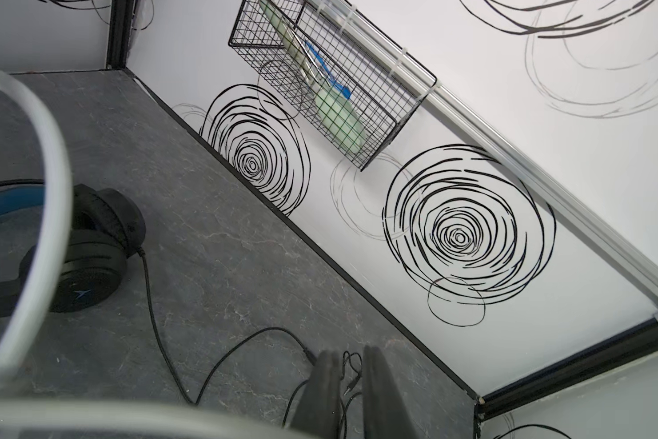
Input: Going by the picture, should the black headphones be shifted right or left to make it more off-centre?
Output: Left.
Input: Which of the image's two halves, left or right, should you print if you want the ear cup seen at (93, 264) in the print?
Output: Left.
